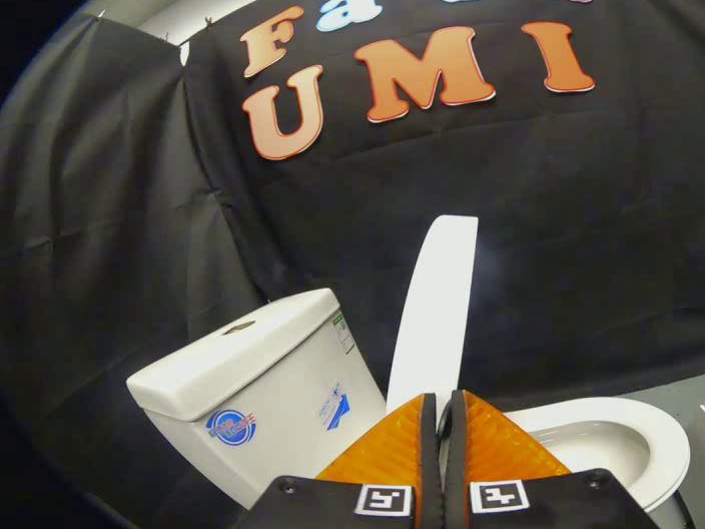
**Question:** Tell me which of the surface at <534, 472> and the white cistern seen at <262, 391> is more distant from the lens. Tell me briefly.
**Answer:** The white cistern seen at <262, 391> is farther.

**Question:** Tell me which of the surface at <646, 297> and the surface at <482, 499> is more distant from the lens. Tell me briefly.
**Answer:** The surface at <646, 297> is farther.

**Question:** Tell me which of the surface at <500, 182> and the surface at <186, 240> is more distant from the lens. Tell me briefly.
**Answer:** The surface at <186, 240> is farther.

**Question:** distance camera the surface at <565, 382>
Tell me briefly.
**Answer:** 96.6 cm or so.

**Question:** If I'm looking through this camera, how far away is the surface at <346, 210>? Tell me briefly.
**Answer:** Somewhere near 102.8 cm.

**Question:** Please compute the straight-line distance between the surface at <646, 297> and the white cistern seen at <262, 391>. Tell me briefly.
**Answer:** I get 115.1 cm.

